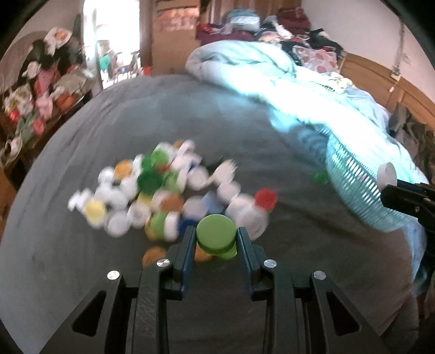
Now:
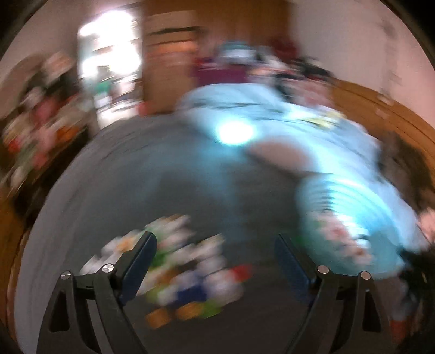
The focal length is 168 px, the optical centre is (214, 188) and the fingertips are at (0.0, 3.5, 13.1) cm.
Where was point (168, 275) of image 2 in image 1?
[177, 201]
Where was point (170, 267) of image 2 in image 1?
[178, 190]
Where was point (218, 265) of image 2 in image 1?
[235, 190]
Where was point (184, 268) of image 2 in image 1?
[195, 192]
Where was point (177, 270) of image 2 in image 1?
[187, 194]
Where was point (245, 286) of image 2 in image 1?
[270, 218]
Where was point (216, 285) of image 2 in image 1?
[238, 214]
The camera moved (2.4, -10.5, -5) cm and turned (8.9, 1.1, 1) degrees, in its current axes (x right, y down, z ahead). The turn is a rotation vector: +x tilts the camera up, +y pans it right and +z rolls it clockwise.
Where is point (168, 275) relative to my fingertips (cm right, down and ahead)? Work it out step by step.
In image 1: (177, 201)
Lens distortion: too large to triangulate
Depth by eye: about 26.4 cm
Right of the camera: about -8.4 cm
Down from the camera: about 15.7 cm
Offset = (right, down, depth) - fingertips = (-8.4, 15.7, 26.4) - (0.0, 3.5, 13.1) = (-8.4, 12.2, 13.3) cm
Would closing now pinch that exact spot? no
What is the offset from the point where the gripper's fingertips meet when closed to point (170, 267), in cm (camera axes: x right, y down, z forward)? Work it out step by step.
In image 1: (178, 190)
Lens distortion: too large to triangulate
Depth by eye: about 27.3 cm
Right of the camera: about -8.0 cm
Down from the camera: about 14.3 cm
Offset = (right, down, depth) - fingertips = (-8.0, 14.3, 27.3) - (0.0, 3.5, 13.1) = (-8.0, 10.8, 14.2) cm
Would closing now pinch that exact spot? no
